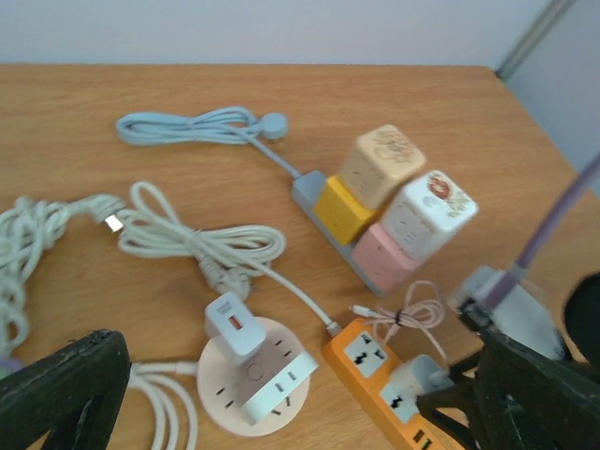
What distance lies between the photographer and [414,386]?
32.4 centimetres

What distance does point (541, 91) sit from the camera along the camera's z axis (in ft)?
2.48

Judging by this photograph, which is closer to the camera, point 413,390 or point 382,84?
point 413,390

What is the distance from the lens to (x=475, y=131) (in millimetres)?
650

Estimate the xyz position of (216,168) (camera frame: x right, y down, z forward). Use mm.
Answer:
(-106, -72, 469)

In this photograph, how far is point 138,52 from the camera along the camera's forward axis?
52.4 cm

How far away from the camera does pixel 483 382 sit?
0.09m

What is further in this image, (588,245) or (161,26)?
(588,245)

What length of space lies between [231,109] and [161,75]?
0.464 feet

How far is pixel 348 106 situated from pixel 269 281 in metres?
0.34

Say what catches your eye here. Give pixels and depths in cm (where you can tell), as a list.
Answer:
- strip (371, 380): 34.5 cm
- round pink socket hub (253, 375): 32.6 cm
- plug (413, 378): 32.2 cm
- pale blue cable (196, 125)

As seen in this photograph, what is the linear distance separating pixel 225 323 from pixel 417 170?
0.728ft

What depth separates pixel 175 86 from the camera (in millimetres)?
530

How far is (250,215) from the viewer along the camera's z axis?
0.45m

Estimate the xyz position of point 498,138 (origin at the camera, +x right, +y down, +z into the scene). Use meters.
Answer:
(0.355, -0.155, 0.657)

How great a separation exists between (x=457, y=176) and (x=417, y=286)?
220mm

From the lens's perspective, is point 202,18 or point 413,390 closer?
point 413,390

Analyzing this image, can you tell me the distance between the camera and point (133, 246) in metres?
0.37
